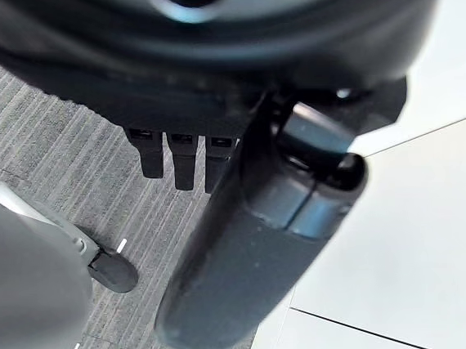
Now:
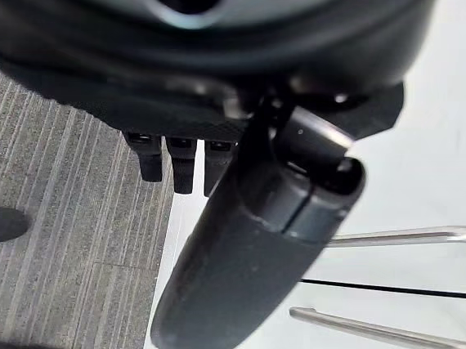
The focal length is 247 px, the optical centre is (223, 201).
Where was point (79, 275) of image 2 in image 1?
hidden
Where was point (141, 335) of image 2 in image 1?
out of view
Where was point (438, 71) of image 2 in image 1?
out of view
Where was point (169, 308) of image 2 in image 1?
on the gripper
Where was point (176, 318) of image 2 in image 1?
on the gripper
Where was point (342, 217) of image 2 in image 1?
on the gripper
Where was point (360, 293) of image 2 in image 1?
out of view
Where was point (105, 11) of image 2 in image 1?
on the gripper
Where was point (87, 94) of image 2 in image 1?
on the gripper
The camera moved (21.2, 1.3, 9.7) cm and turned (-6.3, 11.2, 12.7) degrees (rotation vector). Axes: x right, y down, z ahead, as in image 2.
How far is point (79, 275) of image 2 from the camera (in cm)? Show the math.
Same point in image 1: hidden, so can't triangulate
Estimated depth ≈ 57.8 cm
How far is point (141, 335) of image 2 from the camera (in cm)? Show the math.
Same point in image 1: out of view, so can't triangulate
Estimated depth ≈ 62.8 cm
